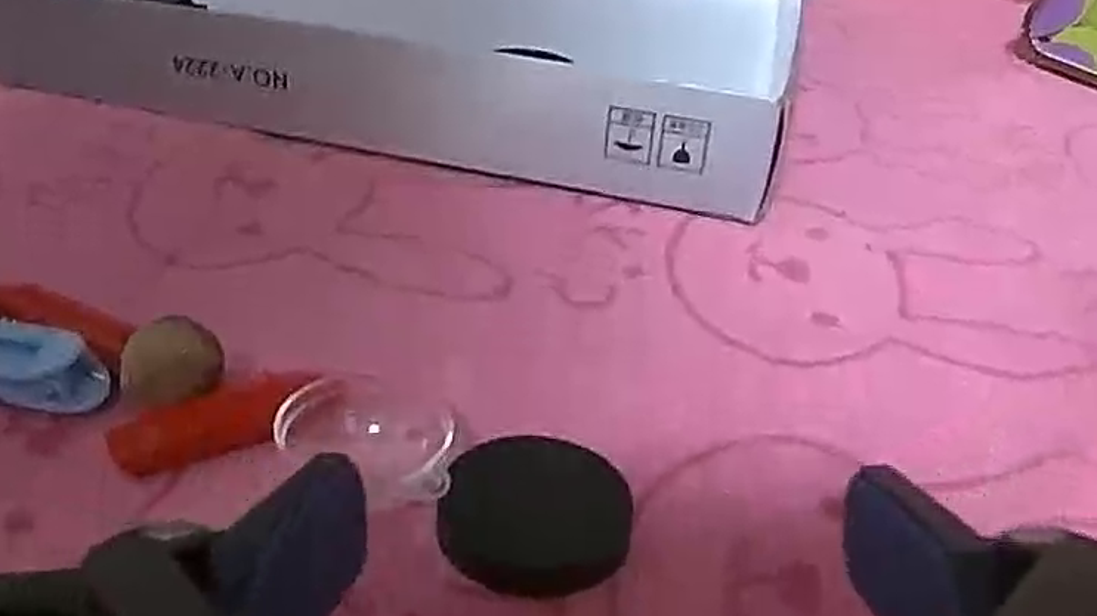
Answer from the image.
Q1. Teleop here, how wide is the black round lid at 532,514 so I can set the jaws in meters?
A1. approximately 0.033m

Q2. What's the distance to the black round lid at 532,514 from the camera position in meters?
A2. approximately 0.180m

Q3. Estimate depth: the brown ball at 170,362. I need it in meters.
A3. approximately 0.190m

